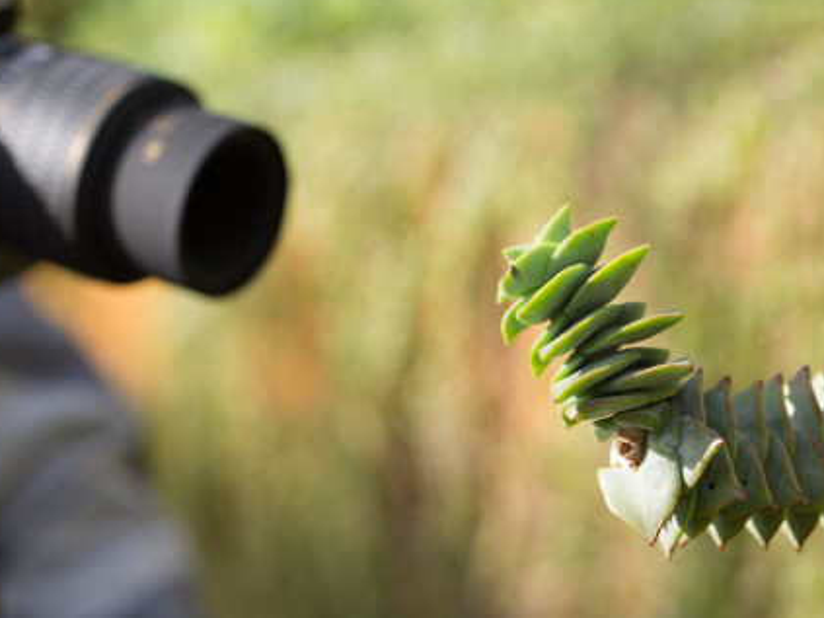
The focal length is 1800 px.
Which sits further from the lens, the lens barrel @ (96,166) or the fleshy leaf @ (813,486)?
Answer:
the lens barrel
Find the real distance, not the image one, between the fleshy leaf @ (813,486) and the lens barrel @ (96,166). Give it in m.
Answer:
0.267 m
